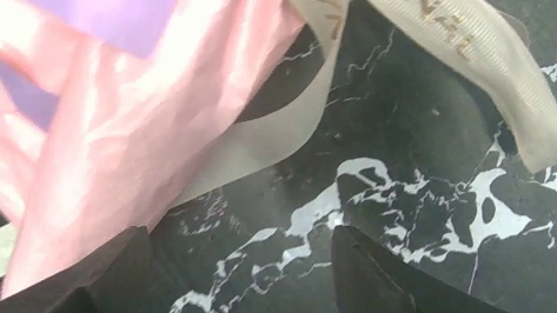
If you faced the camera, which of your ears, right or left, would be farther from the shiny pink wrapping paper at pixel (84, 180)?
[A] left [B] right
[A]
If you cut the photo in half but wanted to keep the part of the shiny pink wrapping paper at pixel (84, 180), which half would you keep, right or left?
[A] left [B] right
[A]
